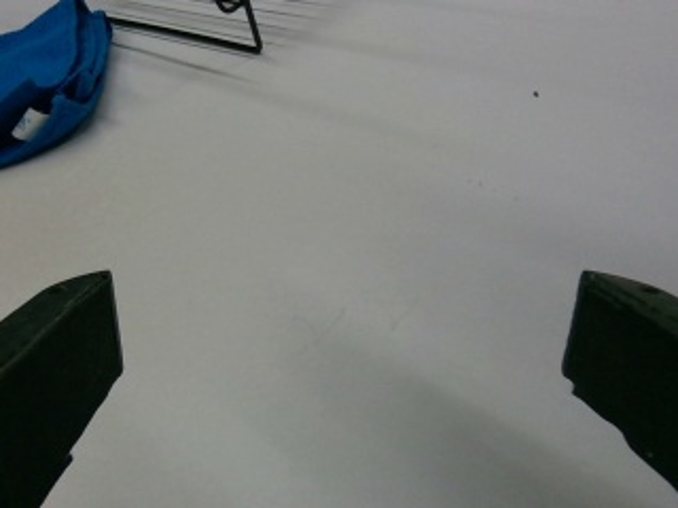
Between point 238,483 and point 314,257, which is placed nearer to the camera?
point 238,483

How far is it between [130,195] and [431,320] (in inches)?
6.16

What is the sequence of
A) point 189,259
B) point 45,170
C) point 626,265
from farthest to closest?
point 45,170 > point 189,259 > point 626,265

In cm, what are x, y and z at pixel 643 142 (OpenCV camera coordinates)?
(12.1, -4.5, 19.5)

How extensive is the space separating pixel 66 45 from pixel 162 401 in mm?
276

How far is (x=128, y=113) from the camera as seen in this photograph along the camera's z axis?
0.269 meters

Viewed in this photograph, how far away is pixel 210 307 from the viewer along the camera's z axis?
0.172 metres

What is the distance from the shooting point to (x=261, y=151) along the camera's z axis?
0.227 metres

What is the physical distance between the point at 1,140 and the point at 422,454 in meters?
0.283

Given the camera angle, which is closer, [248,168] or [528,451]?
[528,451]

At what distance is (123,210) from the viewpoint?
0.214m

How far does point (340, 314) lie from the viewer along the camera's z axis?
164 millimetres

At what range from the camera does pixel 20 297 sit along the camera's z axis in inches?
7.41

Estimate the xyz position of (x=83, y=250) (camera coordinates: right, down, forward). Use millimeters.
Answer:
(-117, -1, 201)

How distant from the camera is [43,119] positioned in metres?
0.250

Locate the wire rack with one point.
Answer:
(189, 22)

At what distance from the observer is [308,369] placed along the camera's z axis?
0.499 ft
